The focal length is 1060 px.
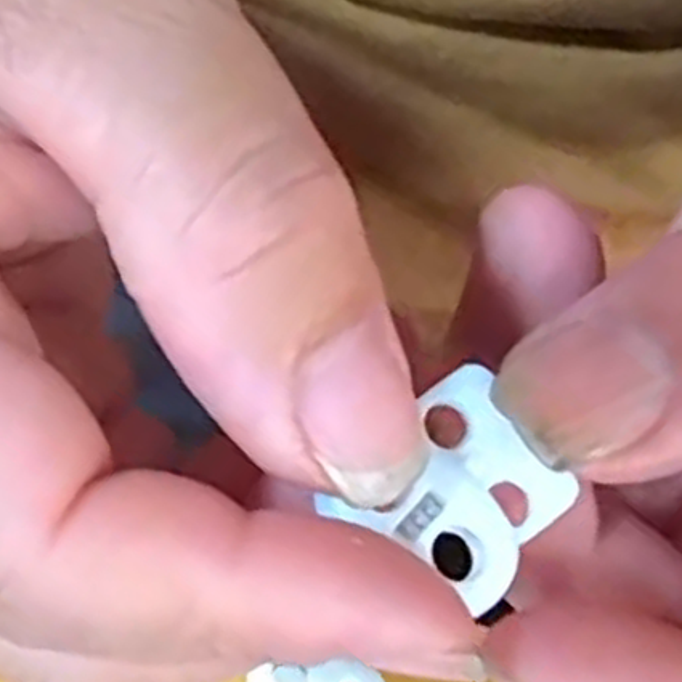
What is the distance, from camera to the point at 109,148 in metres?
0.094

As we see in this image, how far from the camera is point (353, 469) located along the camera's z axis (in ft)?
0.330

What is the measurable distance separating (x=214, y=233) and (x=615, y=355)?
0.044m

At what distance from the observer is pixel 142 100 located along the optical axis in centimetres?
9.4

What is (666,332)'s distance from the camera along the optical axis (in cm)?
11.2

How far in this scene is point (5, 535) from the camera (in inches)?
3.35

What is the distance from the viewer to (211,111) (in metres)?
0.094

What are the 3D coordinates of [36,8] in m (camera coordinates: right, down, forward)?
(-0.028, -0.031, 0.098)

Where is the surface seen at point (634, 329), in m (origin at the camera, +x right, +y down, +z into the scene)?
(0.029, -0.001, 0.113)

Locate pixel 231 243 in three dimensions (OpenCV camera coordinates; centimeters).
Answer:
(-1.0, -0.8, 9.3)

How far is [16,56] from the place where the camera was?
3.85 inches

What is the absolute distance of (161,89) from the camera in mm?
94

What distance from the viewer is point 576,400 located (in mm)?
110
